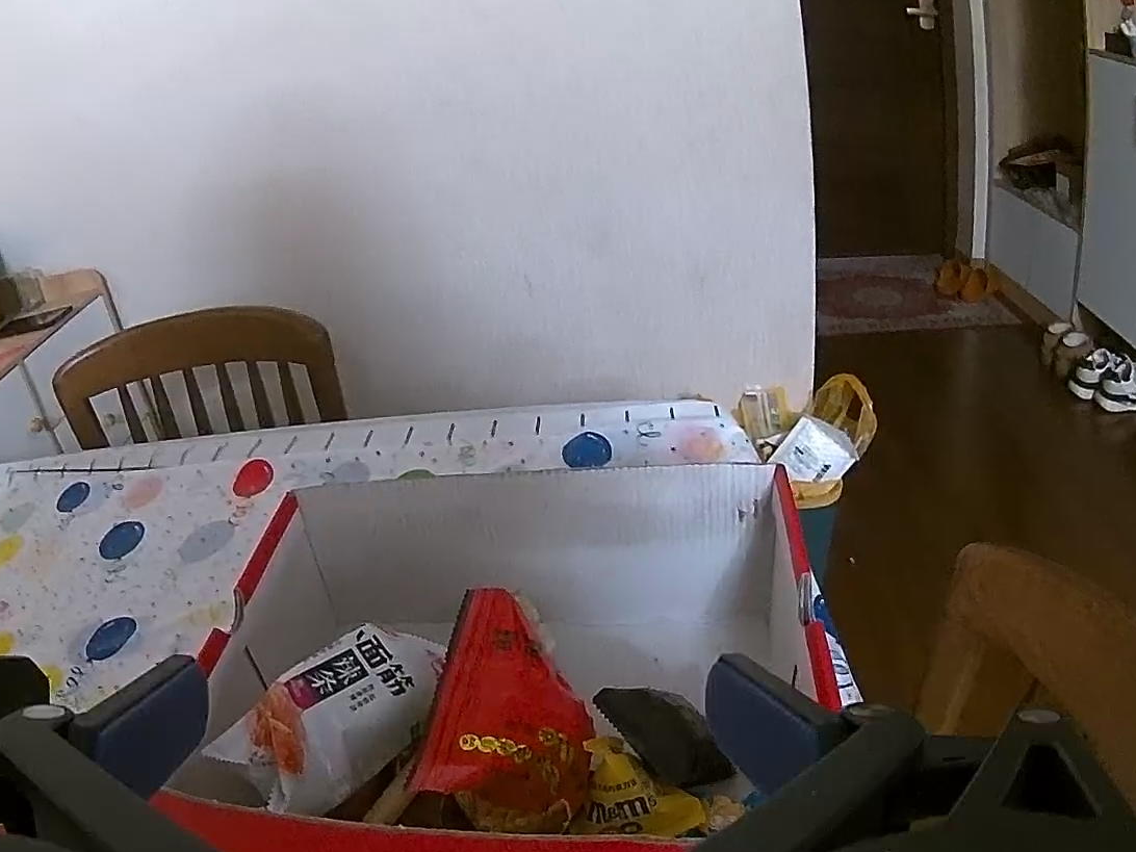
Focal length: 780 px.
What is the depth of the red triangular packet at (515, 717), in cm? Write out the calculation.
Physical span ~ 6.6 cm
Opposite edges: (436, 692), (588, 741)
Span in the image = sqrt((588 - 436)**2 + (741 - 692)**2) = 160 px
Distance from the camera = focal length * physical span / span in the image = 780 * 6.6 / 160 = 32.2 cm
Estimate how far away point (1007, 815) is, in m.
0.056
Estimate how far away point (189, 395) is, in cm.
109.3
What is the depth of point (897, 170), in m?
2.396
